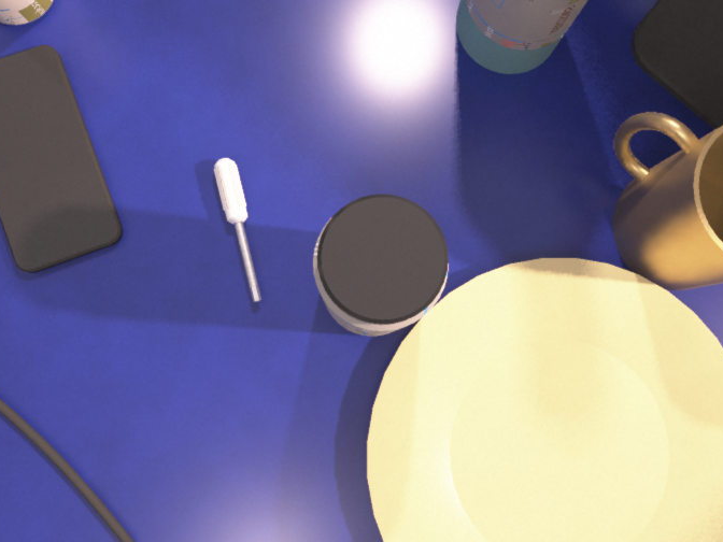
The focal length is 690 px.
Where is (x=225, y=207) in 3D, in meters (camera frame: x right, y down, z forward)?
(-0.090, -0.042, 0.462)

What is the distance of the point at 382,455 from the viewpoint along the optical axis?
17.38 inches

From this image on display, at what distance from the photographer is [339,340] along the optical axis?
46.5 cm

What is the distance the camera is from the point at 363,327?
1.102 ft

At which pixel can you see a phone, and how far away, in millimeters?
[38,158], 466 millimeters

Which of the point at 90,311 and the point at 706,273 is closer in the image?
the point at 706,273

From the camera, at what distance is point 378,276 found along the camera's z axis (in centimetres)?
31.9

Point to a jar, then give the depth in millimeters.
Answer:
(380, 264), 320 millimeters

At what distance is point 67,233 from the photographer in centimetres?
46.1

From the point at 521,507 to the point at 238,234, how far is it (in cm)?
26.0

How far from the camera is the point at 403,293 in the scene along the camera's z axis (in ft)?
1.045

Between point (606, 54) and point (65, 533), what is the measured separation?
19.29 inches

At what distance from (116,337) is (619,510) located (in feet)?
1.155

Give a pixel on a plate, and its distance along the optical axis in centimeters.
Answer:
[562, 416], 45.8 centimeters

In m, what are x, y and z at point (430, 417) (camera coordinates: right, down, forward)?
(0.046, 0.097, 0.451)

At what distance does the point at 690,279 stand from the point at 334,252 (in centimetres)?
24.4

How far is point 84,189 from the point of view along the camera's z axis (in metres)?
0.464

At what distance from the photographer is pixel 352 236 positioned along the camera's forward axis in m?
0.321
